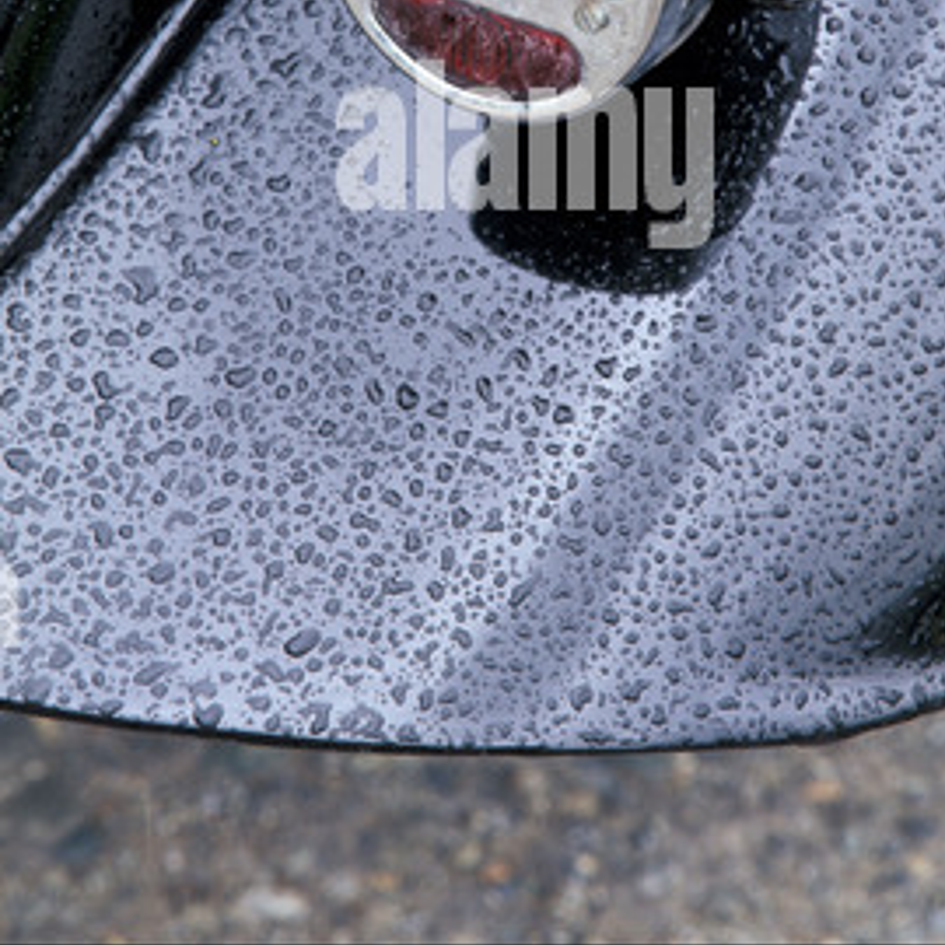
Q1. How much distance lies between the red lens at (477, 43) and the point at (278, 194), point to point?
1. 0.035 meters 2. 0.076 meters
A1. 2

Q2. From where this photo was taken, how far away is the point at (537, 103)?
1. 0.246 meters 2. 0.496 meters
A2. 2

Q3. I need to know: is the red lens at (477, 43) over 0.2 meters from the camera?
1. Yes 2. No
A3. 1

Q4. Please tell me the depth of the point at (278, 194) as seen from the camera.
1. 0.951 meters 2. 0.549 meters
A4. 2

